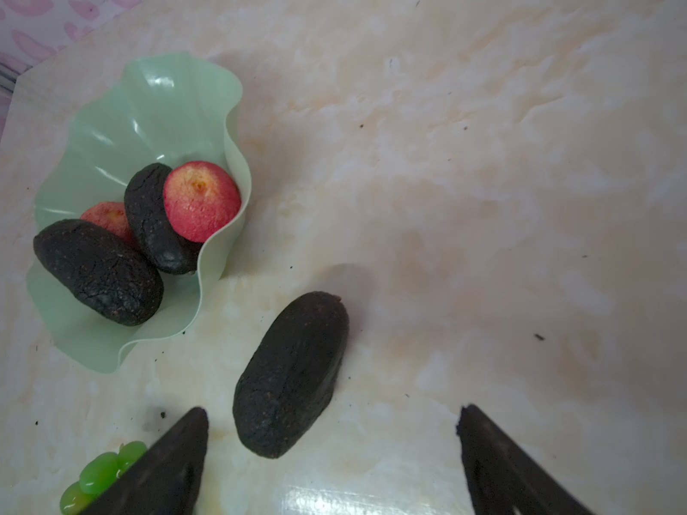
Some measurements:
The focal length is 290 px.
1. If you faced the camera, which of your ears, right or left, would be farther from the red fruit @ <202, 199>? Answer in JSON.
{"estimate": "left"}
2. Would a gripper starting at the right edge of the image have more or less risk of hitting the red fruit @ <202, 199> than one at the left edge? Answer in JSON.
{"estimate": "less"}
